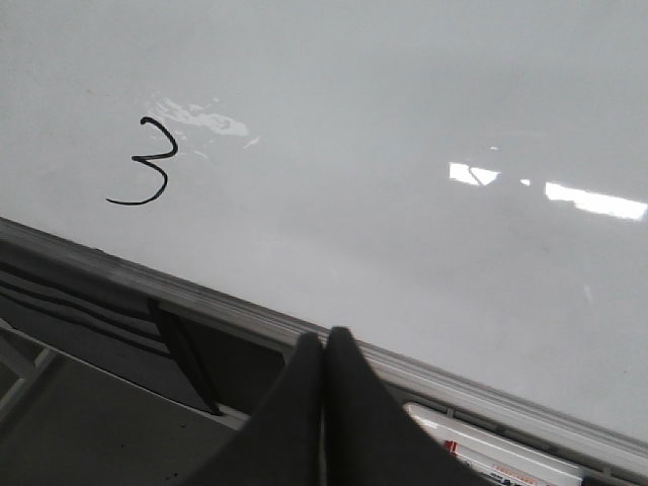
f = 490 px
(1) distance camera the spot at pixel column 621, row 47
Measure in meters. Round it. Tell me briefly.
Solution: Somewhere near 0.23 m.
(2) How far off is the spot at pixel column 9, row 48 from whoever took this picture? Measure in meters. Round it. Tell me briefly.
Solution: I'd say 0.37 m.
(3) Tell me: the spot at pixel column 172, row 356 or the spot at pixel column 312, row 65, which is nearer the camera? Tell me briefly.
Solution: The spot at pixel column 312, row 65 is nearer.
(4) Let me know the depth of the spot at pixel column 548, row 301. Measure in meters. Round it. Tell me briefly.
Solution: That's 0.27 m.
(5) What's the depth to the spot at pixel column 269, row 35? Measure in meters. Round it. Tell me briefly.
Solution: It's 0.29 m away.
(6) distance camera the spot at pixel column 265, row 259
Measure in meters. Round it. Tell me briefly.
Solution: Its depth is about 0.32 m.
